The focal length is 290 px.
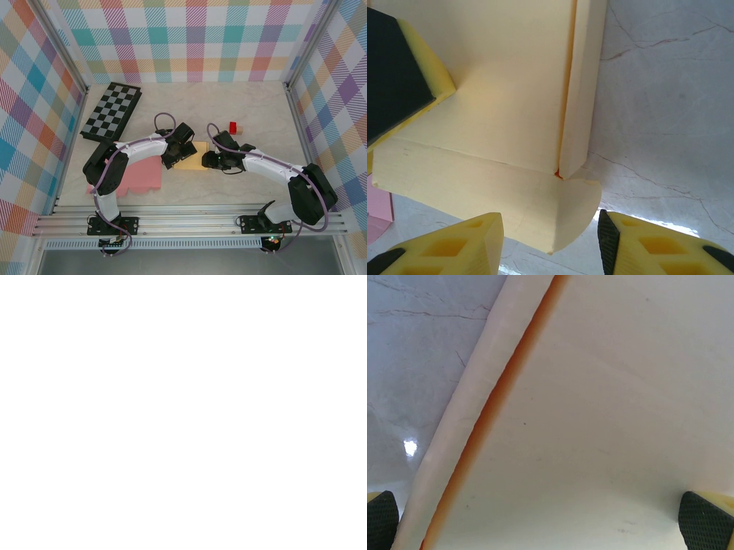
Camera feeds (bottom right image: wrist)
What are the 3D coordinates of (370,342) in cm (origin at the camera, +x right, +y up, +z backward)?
(-5.5, 2.2, -8.3)

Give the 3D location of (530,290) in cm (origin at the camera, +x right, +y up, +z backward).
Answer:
(-0.6, 3.6, -8.4)

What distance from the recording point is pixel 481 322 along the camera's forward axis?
0.092 metres

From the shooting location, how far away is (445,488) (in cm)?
9.0

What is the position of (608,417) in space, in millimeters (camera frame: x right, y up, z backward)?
(21, -2, -108)

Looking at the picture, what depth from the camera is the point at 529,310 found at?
85 mm

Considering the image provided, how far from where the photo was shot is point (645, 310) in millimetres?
100

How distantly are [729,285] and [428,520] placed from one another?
139mm

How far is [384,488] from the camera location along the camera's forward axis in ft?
0.338

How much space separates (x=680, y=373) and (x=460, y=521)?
0.321 ft

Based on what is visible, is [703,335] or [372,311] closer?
[372,311]

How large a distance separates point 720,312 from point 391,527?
0.143 m

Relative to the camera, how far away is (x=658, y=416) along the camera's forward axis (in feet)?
0.383

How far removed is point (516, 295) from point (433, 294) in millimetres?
26

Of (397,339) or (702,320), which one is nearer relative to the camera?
(397,339)

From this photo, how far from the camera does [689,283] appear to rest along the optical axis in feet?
0.345

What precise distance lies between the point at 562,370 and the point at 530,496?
0.047 meters

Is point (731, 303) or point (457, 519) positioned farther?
point (731, 303)

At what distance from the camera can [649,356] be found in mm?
107

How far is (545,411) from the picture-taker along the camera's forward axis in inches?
3.83

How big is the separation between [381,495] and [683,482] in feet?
0.400
